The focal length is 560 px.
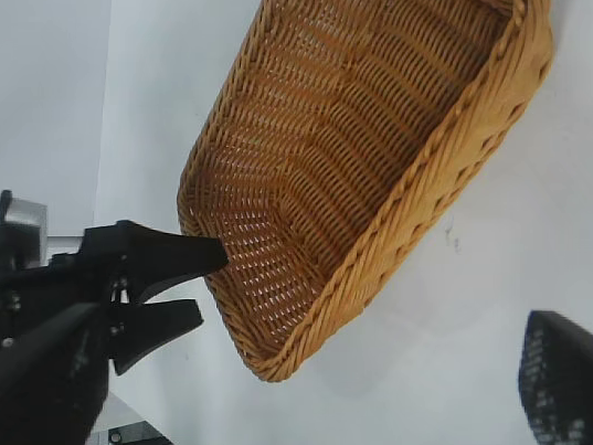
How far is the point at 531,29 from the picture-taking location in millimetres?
235

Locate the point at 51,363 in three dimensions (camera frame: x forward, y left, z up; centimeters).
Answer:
(9.9, 4.1, -2.4)

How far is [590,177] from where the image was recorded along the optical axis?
0.939 feet

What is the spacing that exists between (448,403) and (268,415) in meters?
0.18

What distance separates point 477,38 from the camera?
341mm

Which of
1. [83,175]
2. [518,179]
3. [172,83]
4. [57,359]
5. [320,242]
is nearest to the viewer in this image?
[57,359]

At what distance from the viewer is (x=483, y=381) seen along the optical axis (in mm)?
330

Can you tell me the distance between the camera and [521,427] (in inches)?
12.25

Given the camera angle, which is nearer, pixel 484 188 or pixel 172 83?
pixel 484 188

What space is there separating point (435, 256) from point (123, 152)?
0.51 metres

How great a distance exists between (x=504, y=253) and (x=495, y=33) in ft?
0.43

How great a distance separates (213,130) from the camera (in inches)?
16.57

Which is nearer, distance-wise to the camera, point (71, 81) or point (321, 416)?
point (321, 416)

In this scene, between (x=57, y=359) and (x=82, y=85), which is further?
(x=82, y=85)

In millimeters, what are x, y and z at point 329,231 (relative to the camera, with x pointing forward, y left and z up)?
(424, -25, -7)

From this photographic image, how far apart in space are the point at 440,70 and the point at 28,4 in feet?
2.16

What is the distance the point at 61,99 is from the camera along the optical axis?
2.719 ft

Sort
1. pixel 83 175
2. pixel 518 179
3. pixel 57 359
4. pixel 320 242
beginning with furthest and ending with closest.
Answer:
pixel 83 175, pixel 320 242, pixel 518 179, pixel 57 359

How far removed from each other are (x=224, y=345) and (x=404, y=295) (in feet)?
0.73

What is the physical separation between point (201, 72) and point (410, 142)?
0.31m

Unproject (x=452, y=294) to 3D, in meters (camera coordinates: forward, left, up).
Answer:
(0.348, -0.096, -0.044)

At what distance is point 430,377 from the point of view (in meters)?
0.36

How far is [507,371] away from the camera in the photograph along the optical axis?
0.32 meters
